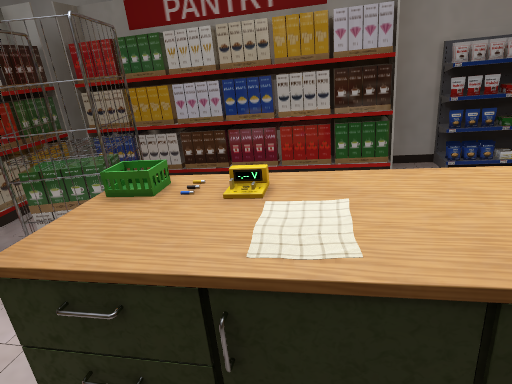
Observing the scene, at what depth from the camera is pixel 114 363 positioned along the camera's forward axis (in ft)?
3.052

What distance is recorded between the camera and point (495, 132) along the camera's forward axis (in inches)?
150.23

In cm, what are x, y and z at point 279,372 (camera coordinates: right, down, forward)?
(5.7, 43.5, 81.7)

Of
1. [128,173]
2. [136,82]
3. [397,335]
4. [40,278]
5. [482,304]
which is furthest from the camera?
[136,82]

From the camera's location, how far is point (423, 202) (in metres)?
0.987

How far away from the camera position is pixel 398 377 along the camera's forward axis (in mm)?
750

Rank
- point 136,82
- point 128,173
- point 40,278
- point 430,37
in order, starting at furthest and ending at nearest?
point 136,82 > point 430,37 > point 128,173 > point 40,278

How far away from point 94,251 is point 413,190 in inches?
37.73

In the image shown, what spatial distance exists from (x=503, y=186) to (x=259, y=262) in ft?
2.683

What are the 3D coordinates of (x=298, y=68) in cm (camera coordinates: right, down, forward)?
(49.9, -144.9, 398.0)

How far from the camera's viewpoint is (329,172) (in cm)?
132.7

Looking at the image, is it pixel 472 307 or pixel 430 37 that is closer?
pixel 472 307

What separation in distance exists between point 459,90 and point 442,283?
3.540m

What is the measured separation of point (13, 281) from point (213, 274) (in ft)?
1.866

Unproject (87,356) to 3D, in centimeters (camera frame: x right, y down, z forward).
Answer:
(-46.8, 45.7, 94.3)

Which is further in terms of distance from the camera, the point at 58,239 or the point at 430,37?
the point at 430,37

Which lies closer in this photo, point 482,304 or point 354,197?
point 482,304

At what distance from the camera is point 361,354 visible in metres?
0.748

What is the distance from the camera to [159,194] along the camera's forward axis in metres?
1.274

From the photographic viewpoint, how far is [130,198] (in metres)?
1.262

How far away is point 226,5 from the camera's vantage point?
3883 mm

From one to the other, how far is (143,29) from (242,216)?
158.17 inches

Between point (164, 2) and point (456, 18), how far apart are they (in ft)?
10.632
